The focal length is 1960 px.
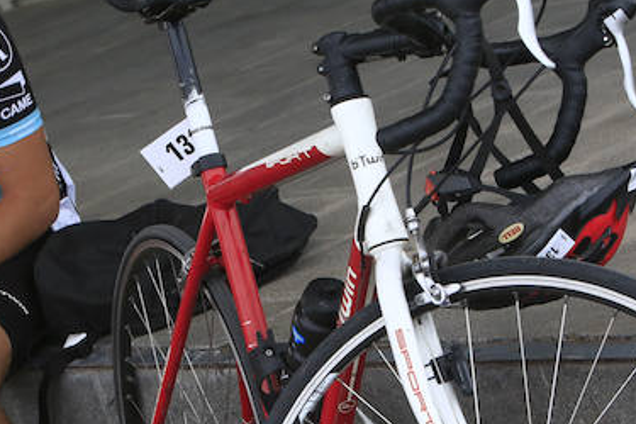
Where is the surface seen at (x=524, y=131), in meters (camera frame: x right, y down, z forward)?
(0.30, -0.12, 2.86)

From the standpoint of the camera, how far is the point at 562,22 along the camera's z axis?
6.17 m

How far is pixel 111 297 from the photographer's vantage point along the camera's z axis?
4063 millimetres

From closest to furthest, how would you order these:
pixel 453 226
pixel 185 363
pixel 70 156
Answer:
pixel 453 226 → pixel 185 363 → pixel 70 156

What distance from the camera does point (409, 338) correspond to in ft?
8.98

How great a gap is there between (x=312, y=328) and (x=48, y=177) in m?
1.16

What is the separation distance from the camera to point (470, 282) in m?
2.74

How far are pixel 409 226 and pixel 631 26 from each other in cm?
333

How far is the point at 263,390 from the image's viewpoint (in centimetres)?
321

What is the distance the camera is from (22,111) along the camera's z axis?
4.05m

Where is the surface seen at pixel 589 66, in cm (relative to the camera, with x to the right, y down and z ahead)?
(78, -41, 570)

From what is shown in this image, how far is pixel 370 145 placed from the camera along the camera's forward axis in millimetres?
2818

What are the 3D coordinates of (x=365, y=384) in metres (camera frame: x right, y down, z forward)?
(0.09, 0.31, 3.55)

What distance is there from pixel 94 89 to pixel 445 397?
16.7 feet

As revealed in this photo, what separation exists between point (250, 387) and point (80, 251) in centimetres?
101

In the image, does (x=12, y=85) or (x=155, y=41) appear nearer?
(x=12, y=85)

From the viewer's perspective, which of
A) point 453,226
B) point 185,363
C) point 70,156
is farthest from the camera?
point 70,156

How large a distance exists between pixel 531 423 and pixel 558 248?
595 mm

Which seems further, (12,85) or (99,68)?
(99,68)

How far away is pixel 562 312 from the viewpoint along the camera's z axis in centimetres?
328

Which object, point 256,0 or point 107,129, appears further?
point 256,0

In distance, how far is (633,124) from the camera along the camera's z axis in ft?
15.7

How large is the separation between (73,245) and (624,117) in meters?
1.49
